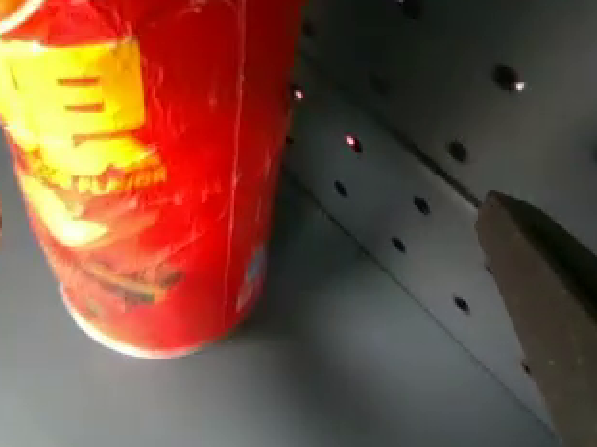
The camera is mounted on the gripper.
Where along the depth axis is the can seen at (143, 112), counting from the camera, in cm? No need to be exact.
approx. 9 cm
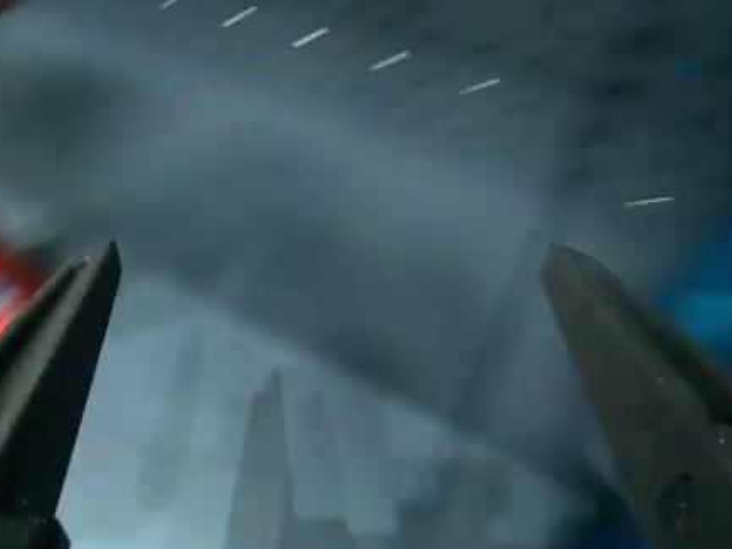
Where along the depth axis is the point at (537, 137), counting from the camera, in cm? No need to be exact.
approx. 30 cm
